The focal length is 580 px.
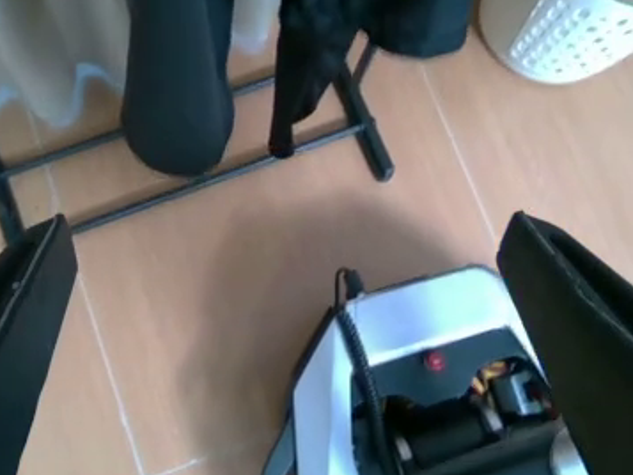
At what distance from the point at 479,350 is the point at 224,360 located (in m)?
0.469

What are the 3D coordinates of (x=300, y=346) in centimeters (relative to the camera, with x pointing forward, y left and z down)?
(113.1, 3.4, 21.5)

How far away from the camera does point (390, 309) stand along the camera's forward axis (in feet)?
3.046

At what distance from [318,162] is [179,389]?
548mm

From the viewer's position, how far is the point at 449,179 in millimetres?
1276

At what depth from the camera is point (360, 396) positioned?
2.945 feet

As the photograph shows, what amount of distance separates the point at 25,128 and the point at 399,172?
2.673 feet

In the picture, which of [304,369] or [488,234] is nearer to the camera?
[304,369]

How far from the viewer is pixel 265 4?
1.136 meters

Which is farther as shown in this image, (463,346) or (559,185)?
(559,185)

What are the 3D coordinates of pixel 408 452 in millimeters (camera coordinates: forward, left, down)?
(892, -139, 331)

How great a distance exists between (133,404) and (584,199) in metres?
1.035

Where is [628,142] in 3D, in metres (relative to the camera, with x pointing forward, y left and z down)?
(1.363, -0.683, -0.209)

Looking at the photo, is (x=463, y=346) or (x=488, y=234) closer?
(x=463, y=346)

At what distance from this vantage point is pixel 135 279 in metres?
1.119

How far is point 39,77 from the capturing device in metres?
1.032

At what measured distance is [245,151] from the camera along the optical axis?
122.4 centimetres

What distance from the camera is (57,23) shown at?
3.312ft

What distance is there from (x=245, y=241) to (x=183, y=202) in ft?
0.504

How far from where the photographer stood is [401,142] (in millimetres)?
1280

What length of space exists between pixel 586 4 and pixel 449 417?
29.24 inches
